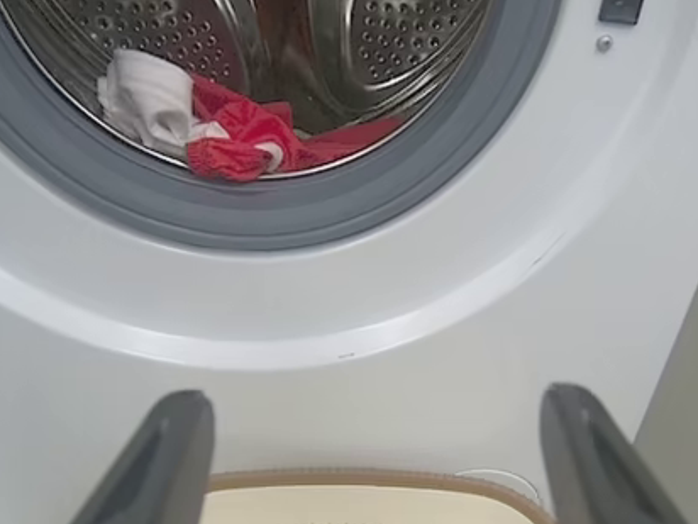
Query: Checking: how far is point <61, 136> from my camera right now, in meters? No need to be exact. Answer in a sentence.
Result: The depth of point <61, 136> is 0.46 m.
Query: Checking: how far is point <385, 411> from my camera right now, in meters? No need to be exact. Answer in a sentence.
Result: The depth of point <385, 411> is 0.56 m.
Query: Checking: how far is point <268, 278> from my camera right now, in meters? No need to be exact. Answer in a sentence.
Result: The depth of point <268, 278> is 0.51 m.
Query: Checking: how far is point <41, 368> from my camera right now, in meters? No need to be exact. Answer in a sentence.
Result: The depth of point <41, 368> is 0.52 m.
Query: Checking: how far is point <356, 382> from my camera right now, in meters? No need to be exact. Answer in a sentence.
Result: The depth of point <356, 382> is 0.54 m.
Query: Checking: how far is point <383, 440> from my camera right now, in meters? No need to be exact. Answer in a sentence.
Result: The depth of point <383, 440> is 0.57 m.
